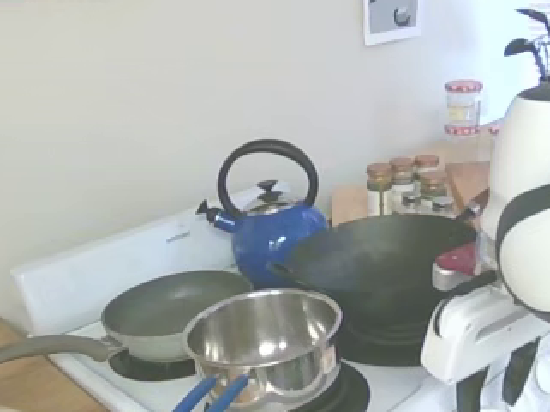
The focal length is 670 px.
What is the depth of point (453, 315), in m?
0.576
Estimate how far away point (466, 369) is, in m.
0.606
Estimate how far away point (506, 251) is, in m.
0.460
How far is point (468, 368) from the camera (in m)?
0.607
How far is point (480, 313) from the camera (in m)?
0.578
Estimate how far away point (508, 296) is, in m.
0.596
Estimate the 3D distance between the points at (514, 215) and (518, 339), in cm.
22.1
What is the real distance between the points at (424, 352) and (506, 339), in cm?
8.1
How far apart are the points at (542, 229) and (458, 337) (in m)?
0.168
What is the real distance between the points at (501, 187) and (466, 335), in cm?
12.9
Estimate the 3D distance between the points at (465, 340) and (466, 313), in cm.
2.7
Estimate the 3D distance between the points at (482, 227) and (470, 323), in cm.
8.6
